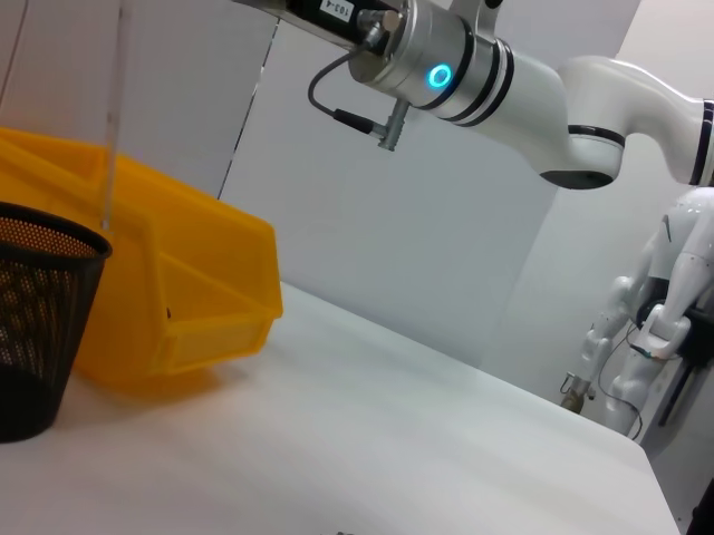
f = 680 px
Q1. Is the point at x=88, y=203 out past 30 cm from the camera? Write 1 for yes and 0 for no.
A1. 1

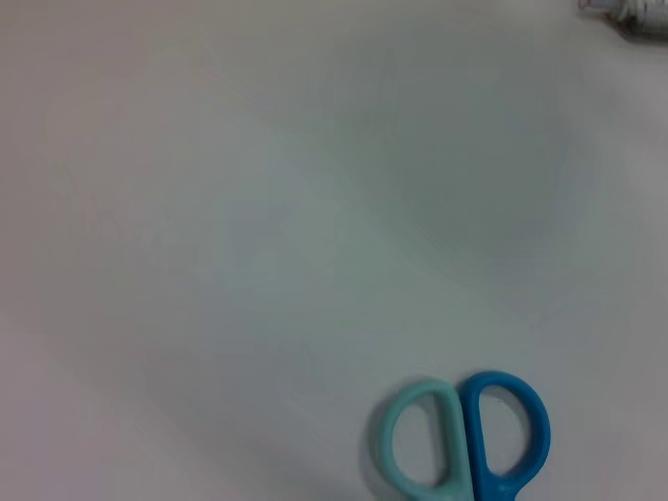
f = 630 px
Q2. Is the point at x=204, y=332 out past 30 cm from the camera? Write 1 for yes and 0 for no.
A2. 0

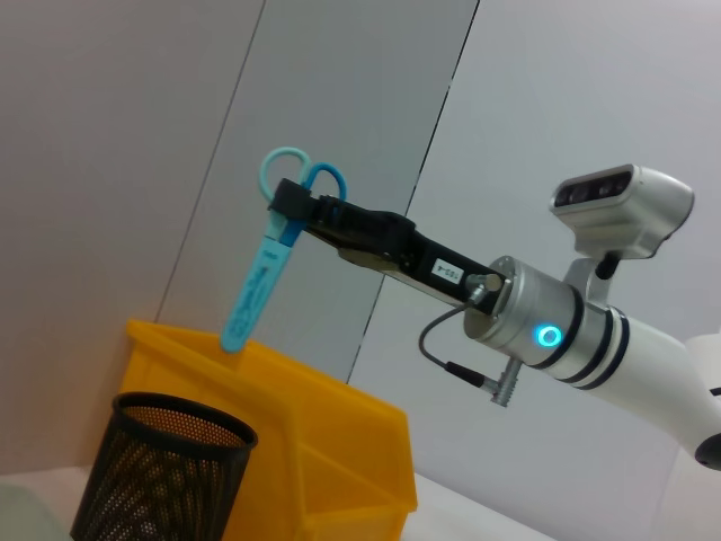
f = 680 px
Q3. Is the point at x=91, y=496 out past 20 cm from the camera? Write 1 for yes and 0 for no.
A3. 1

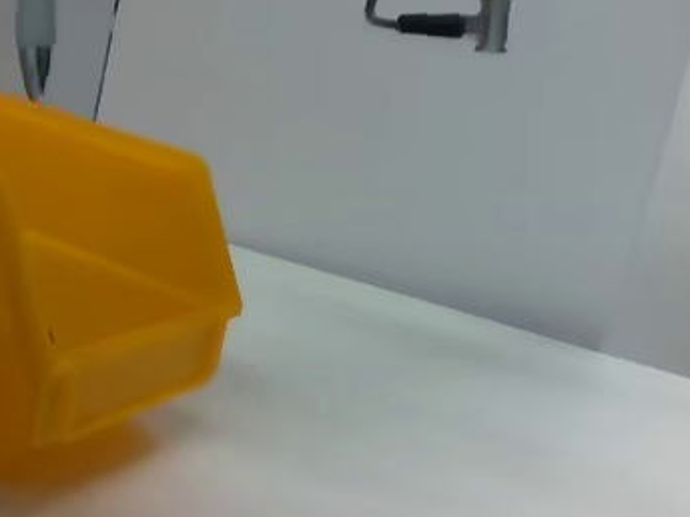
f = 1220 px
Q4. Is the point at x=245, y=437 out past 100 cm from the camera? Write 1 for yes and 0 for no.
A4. 0

